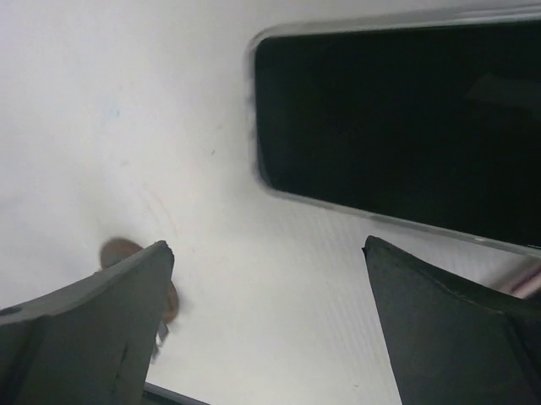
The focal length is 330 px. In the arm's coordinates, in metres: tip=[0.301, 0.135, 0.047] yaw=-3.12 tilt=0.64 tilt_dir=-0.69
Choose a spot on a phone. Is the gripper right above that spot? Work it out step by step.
Phone: pixel (408, 124)
Spot straight below the gripper: (300, 214)
Error right in the image ≈ 0.048 m
Error up in the image ≈ 0.056 m
Image right, in the arm's axes = (cos(yaw), sin(yaw)) = (cos(-3.12), sin(-3.12)) = (-1.000, -0.022)
Image up, in the arm's axes = (-sin(yaw), cos(yaw)) = (0.022, -1.000)
Move = error right × image right + error up × image up = 0.048 × (-1.000, -0.022) + 0.056 × (0.022, -1.000) = (-0.047, -0.057) m
New position = tip + move = (0.301, 0.135) + (-0.047, -0.057) = (0.254, 0.078) m
Length of the move = √((-0.047)² + (-0.057)²) = 0.074 m
Lined up (within 0.02 m)? 0.074 ≥ 0.02, so no
